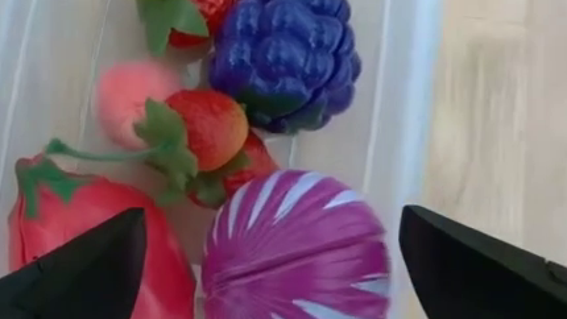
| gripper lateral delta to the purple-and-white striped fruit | Right 0.4 cm |
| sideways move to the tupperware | Left 7.5 cm |
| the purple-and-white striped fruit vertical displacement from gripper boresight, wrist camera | Down 0.2 cm |
